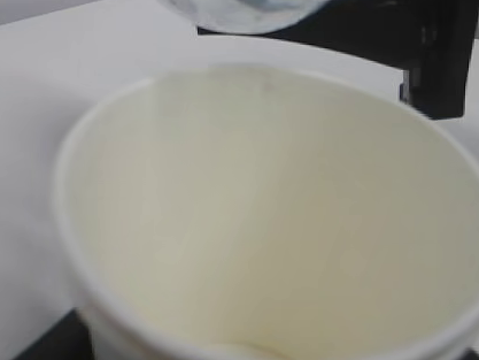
1. Is the cup at <279, 266> beyond where the jaws end up after a 47 millimetres advance along their pointing direction?
No.
